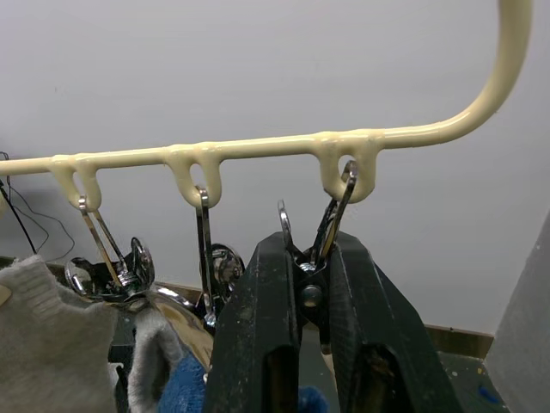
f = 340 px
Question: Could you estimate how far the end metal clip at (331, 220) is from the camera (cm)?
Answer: 8.9

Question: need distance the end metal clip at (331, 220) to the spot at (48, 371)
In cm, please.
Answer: 15.2

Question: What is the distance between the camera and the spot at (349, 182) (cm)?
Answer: 8.6

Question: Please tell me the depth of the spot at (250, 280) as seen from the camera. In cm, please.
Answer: 7.5

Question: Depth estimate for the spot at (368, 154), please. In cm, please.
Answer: 8.4

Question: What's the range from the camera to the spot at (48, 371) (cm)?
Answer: 15.2

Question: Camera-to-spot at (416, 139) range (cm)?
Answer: 8.3

